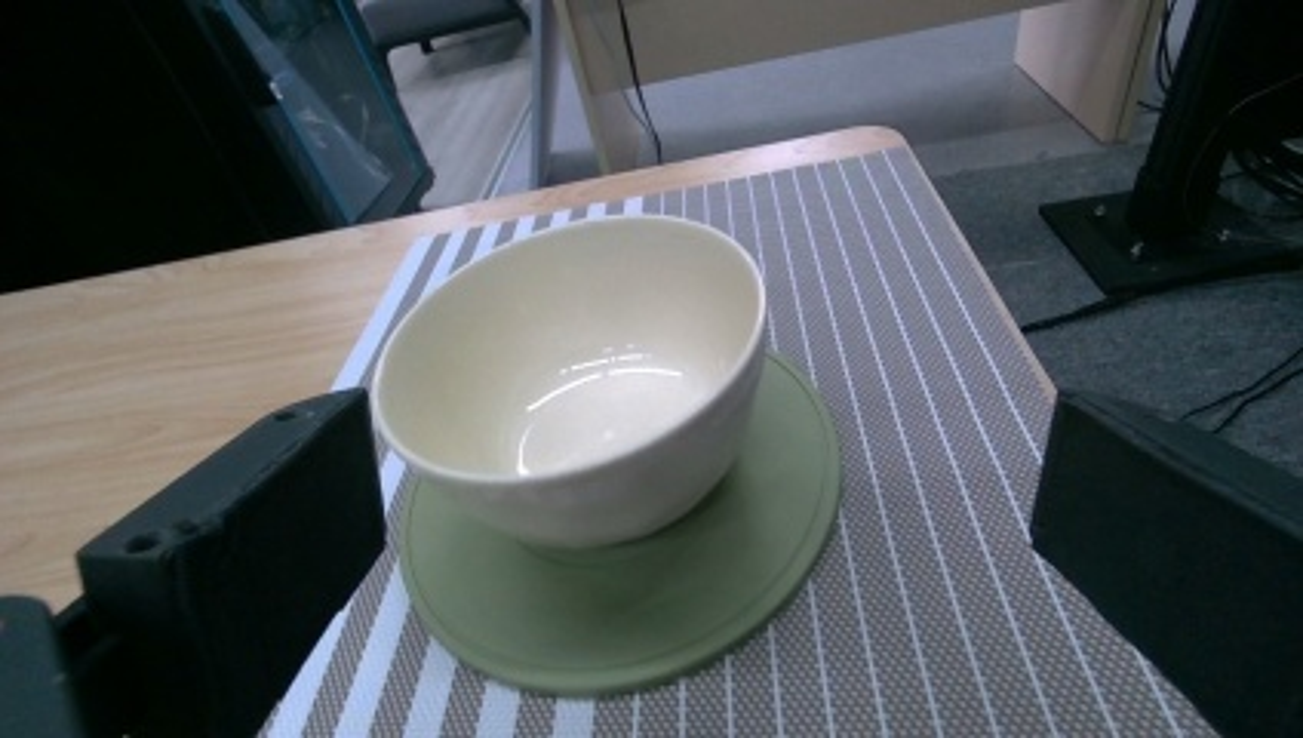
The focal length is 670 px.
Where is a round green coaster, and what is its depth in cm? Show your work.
Pixel: (662, 591)
Endpoints: (426, 624), (837, 477)
Size in the image = √((837 - 426)² + (624 - 477)²) = 436 px
True size ≈ 14.0 cm
Distance = focal length × true size / size in the image = 670 × 14.0 / 436 = 21.5 cm
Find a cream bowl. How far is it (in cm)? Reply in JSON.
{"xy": [579, 376], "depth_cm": 26.4}
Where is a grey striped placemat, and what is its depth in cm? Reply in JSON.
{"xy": [938, 462], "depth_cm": 21.8}
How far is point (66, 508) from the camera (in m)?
0.304
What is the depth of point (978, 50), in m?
2.014
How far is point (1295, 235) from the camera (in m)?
1.129
